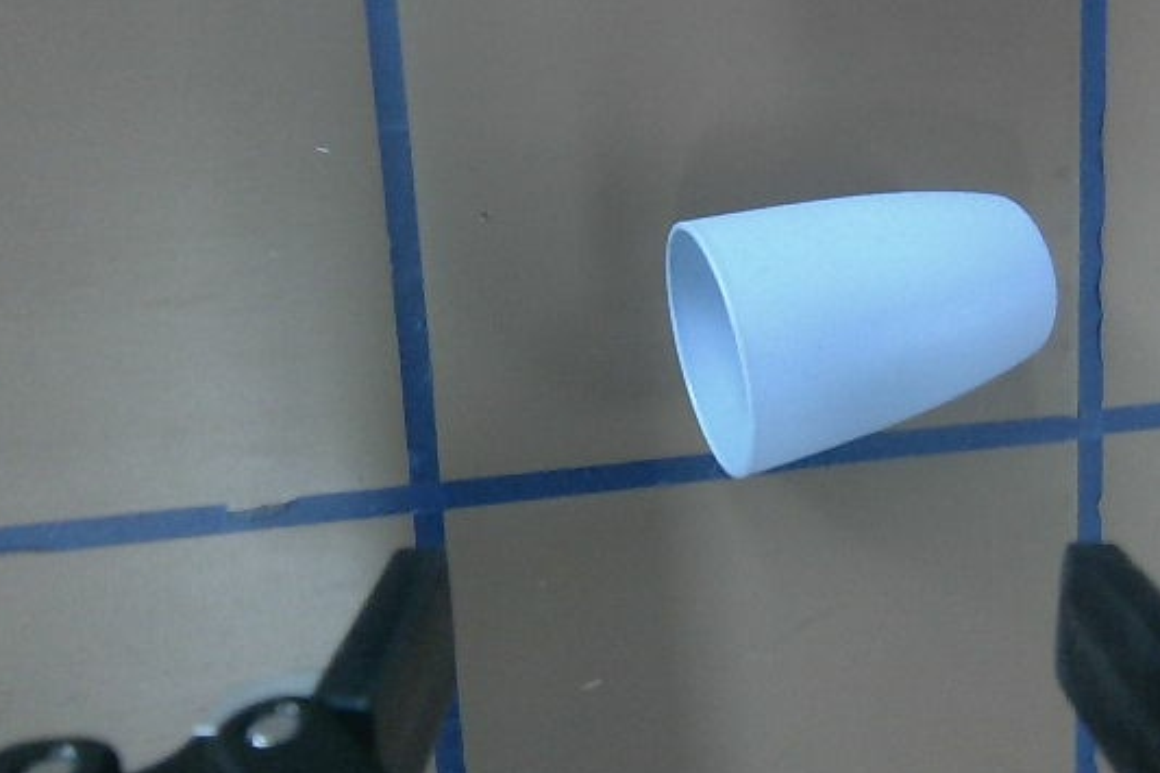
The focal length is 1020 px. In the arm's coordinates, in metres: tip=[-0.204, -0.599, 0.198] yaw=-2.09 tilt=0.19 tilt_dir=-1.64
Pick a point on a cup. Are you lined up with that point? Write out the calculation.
Cup: pixel (828, 318)
Going straight down, the gripper lands at: (632, 372)
Offset right in the picture ≈ 0.048 m
Offset up in the picture ≈ 0.025 m
Picture right, in the arm's axes = (cos(yaw), sin(yaw)) = (cos(-2.09), sin(-2.09)) = (-0.496, -0.868)
Picture up, in the arm's axes = (-sin(yaw), cos(yaw)) = (0.868, -0.496)
Move = offset right × picture right + offset up × picture up = 0.048 × (-0.496, -0.868) + 0.025 × (0.868, -0.496) = (-0.002, -0.054) m
New position = tip + move = (-0.204, -0.599) + (-0.002, -0.054) = (-0.206, -0.653) m
Length of the move = √((-0.002)² + (-0.054)²) = 0.054 m
Lined up (within 0.02 m)? 0.054 ≥ 0.02, so no
